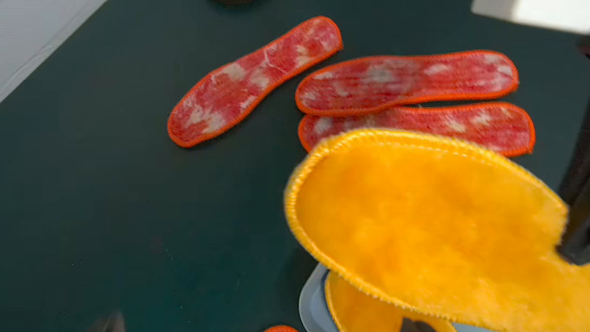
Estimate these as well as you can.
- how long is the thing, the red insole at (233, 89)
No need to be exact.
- It comes to about 241 mm.
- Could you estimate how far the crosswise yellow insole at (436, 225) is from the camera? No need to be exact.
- Somewhere near 182 mm.
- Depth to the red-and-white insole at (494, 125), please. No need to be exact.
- About 383 mm from the camera.
